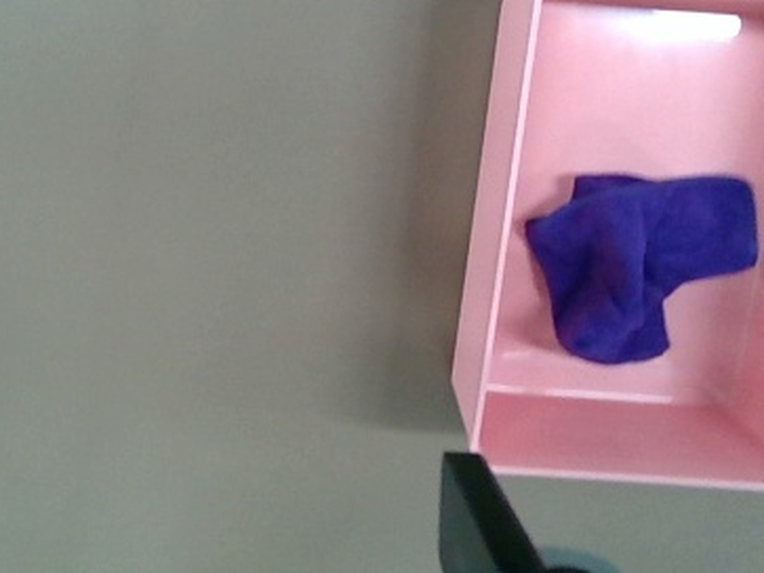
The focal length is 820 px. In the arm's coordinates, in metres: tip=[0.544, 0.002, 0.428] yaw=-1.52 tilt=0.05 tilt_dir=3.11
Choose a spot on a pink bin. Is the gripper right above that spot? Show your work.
Pink bin: pixel (491, 298)
Spot straight below the gripper: (245, 158)
Gap right in the picture ≈ 0.158 m
Gap up in the picture ≈ -0.081 m
Picture right, in the arm's axes = (cos(yaw), sin(yaw)) = (cos(-1.52), sin(-1.52)) = (0.051, -0.999)
Picture up, in the arm's axes = (-sin(yaw), cos(yaw)) = (0.999, 0.051)
Move = gap right × picture right + gap up × picture up = 0.158 × (0.051, -0.999) + (-0.081) × (0.999, 0.051) = (-0.073, -0.162) m
Target = tip + move = (0.544, 0.002) + (-0.073, -0.162) = (0.471, -0.160) m
Length of the move = √((-0.073)² + (-0.162)²) = 0.178 m
Lined up (within 0.02 m)? 0.178 ≥ 0.02, so no
